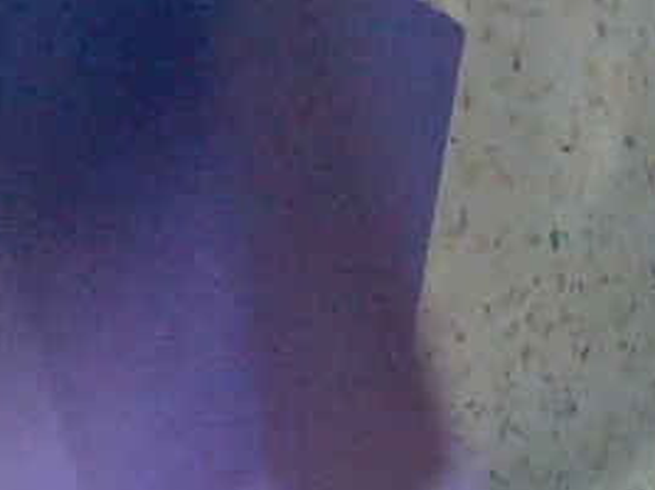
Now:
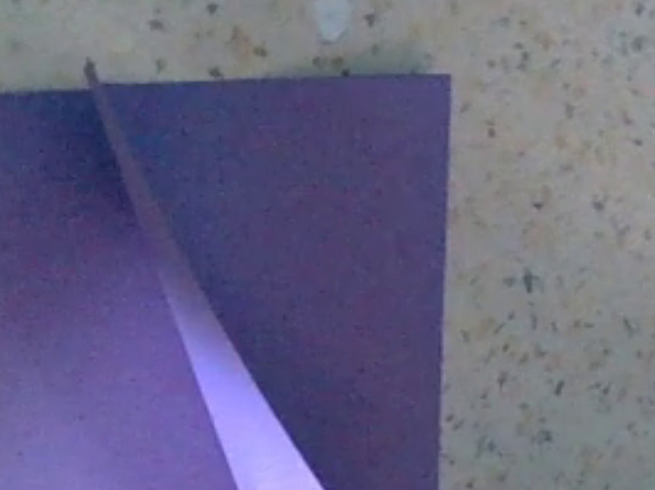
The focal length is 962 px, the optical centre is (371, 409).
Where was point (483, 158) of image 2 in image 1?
[507, 98]
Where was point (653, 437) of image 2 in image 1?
out of view
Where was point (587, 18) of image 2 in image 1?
out of view
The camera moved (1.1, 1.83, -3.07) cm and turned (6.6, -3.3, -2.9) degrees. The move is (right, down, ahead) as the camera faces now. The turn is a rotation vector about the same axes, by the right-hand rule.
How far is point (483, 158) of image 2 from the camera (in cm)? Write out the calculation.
In image 1: (507, 98)
Lens distortion: small
With the camera's turn undone = (507, 98) rotated by (-6.6, 3.3, 2.9) degrees = (572, 222)
Disparity in x = 572 - 483 = 89 px
Pixels from centre = 572 - 371 = 201 px
Depth = (focal length · move right - pixels from centre · move ahead) / disparity = (962 · 1.1 - 201 · (-3.07)) / 89 = (1058.2 - (-617.07)) / 89 = 1675.27 / 89 = 18.8 cm
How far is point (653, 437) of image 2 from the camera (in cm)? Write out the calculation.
In image 1: out of view, so can't triangulate
Depth by eye ≈ 25.4 cm
